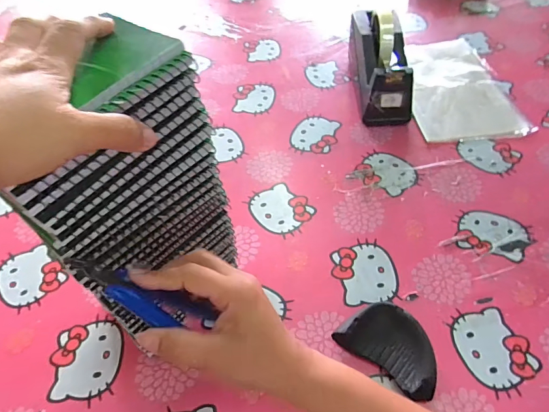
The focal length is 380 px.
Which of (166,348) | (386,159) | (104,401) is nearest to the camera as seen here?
(166,348)

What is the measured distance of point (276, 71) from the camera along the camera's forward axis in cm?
70.7

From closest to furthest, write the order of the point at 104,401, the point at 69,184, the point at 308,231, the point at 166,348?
1. the point at 69,184
2. the point at 166,348
3. the point at 104,401
4. the point at 308,231

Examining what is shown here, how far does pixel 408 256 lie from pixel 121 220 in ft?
1.096

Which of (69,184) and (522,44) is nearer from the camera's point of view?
(69,184)

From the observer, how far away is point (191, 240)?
1.161ft

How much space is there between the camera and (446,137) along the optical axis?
0.572m

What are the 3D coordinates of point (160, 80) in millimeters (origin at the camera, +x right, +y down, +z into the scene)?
(-70, -78, 239)

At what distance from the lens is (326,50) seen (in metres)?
0.736

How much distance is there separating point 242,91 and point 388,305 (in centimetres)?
44.8

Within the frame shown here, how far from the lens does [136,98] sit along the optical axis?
233 millimetres

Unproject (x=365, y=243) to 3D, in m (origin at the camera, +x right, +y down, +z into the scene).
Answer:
(0.115, 0.048, 0.475)

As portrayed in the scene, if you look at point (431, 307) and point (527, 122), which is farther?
point (527, 122)

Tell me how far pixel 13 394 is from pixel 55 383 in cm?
4.1

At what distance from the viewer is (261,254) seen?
476 mm

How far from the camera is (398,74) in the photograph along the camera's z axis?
1.749 ft

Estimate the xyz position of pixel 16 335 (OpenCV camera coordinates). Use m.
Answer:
(-0.285, 0.143, 0.440)

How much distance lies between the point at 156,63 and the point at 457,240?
0.397 meters

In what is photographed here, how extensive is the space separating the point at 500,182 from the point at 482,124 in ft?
0.387

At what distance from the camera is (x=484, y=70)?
67.1 centimetres

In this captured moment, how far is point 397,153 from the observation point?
563 millimetres

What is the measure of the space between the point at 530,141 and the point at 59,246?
2.024 ft

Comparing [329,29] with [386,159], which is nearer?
[386,159]
